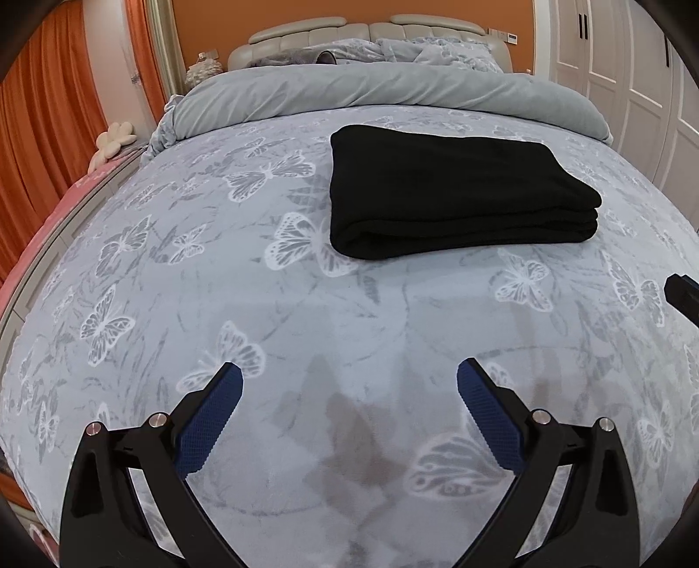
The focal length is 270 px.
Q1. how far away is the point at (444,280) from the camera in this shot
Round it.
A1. About 21 cm.

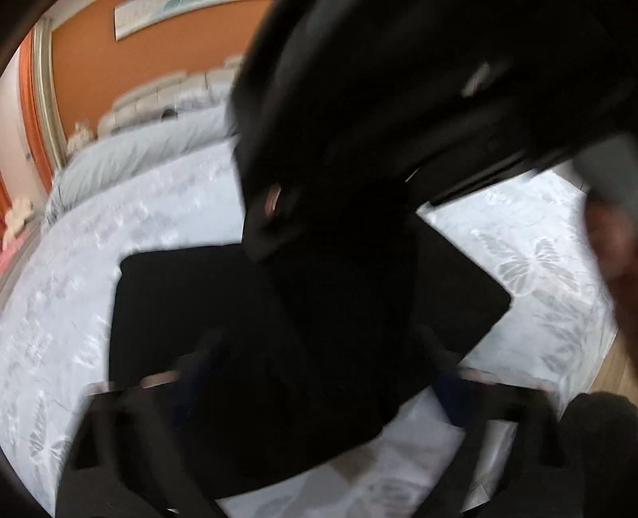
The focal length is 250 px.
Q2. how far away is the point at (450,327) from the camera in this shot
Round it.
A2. About 16 cm.

